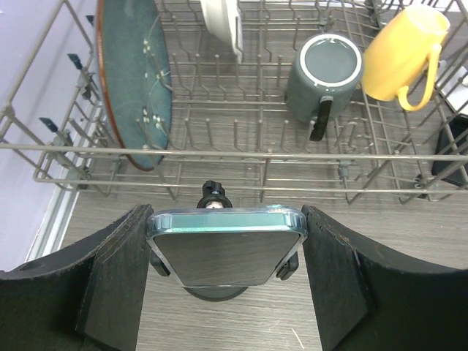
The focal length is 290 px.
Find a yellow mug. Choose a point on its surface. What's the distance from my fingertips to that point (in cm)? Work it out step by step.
Where the fingertips would meet: pixel (228, 212), depth: about 14.9 cm
Yellow mug: pixel (406, 47), depth: about 34.5 cm
Forward = object depth - fingertip depth = 34.5 - 14.9 = 19.6 cm
Right of the fingertips: about 21.3 cm
Down from the fingertips: about -17.6 cm
Total distance = sqrt(forward^2 + right^2 + down^2) = sqrt(19.6^2 + 21.3^2 + (-17.6)^2) = 33.9 cm
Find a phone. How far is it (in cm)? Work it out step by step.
Pixel: (208, 248)
Edge pixels: (153, 250), (301, 244)
Span in the image = sqrt((301 - 153)^2 + (250 - 244)^2) = 148 px
True span: about 7.1 cm
Distance from the camera = focal length * true span / span in the image = 290 * 7.1 / 148 = 13.9 cm
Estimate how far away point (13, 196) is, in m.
0.35
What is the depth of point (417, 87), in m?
0.48
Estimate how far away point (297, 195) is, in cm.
40.3
